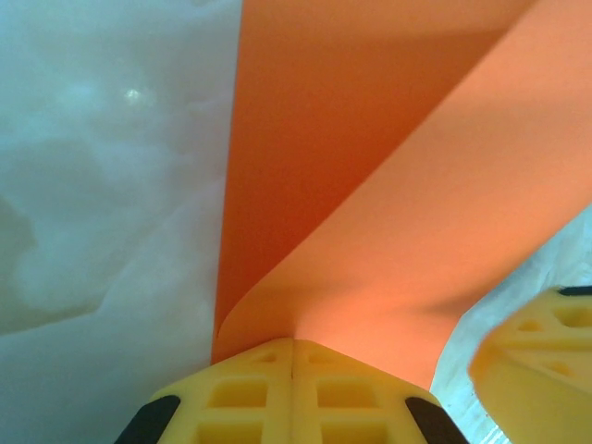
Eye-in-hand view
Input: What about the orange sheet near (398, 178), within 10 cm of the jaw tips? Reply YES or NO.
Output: YES.
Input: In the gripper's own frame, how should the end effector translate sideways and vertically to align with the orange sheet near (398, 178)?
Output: 2.8 cm right / 4.1 cm up.
